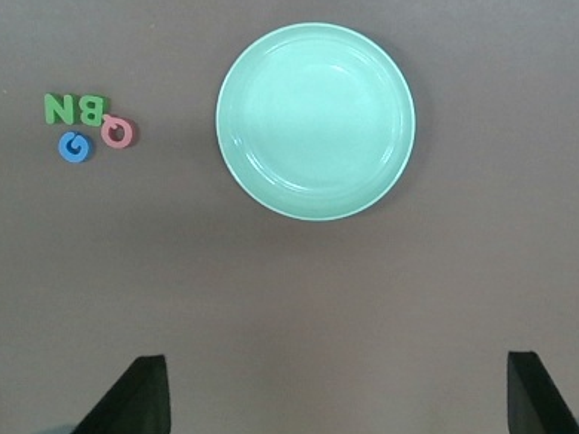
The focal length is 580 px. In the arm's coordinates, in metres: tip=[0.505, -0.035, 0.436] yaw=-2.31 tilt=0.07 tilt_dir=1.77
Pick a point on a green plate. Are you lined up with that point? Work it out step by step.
Green plate: pixel (315, 118)
Going straight down, the gripper lands at: (378, 140)
Offset right in the image ≈ -0.064 m
Offset up in the image ≈ 0.024 m
Image right, in the arm's axes = (cos(yaw), sin(yaw)) = (cos(-2.31), sin(-2.31)) = (-0.674, -0.739)
Image up, in the arm's axes = (-sin(yaw), cos(yaw)) = (0.739, -0.674)
Move = offset right · image right + offset up · image up = -0.064 · (-0.674, -0.739) + 0.024 · (0.739, -0.674) = (0.061, 0.031) m
New position = tip + move = (0.505, -0.035) + (0.061, 0.031) = (0.566, -0.004) m
Distance to move = √(0.061² + 0.031²) = 0.068 m
Lined up (within 0.02 m)? 0.068 ≥ 0.02, so no
